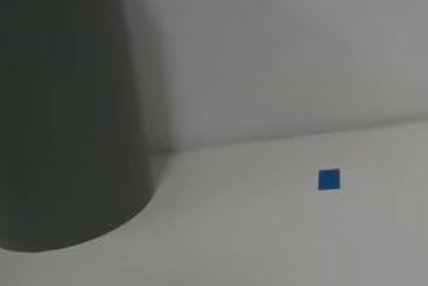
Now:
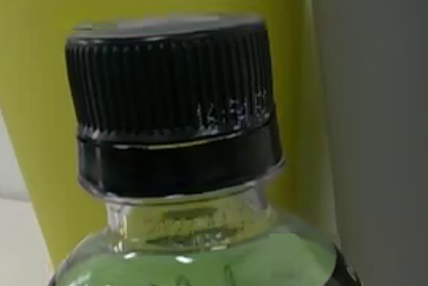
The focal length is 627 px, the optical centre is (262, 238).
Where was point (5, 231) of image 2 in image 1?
out of view
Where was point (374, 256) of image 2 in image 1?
out of view
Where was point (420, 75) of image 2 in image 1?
out of view
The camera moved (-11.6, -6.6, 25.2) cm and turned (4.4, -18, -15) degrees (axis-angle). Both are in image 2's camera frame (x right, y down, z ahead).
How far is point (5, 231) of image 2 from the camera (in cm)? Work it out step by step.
In image 1: out of view, so can't triangulate
Depth by eye: about 55.7 cm
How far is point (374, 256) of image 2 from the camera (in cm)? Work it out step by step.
In image 1: out of view, so can't triangulate
Depth by eye: about 29.0 cm
